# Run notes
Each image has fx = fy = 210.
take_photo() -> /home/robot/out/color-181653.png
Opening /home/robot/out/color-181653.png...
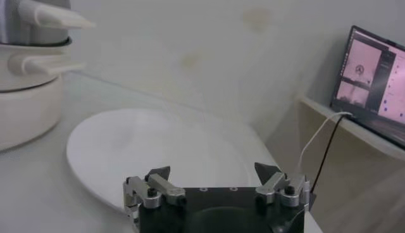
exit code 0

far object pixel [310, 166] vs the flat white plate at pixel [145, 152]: pixel [310, 166]
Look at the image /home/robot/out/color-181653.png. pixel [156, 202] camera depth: 5.7 inches
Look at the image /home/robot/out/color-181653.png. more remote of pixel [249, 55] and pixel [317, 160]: pixel [317, 160]
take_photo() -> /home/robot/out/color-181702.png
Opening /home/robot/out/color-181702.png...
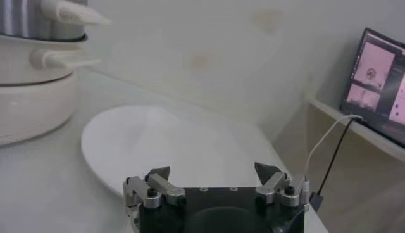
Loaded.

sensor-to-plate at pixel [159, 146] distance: 16.0 inches
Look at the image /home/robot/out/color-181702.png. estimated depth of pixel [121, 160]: 12.8 inches
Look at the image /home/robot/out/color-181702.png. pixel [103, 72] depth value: 25.6 inches
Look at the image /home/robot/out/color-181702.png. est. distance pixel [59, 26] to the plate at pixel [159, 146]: 9.5 inches
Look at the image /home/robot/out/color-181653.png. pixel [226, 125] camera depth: 25.7 inches
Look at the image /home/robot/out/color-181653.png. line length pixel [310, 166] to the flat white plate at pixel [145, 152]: 26.8 inches
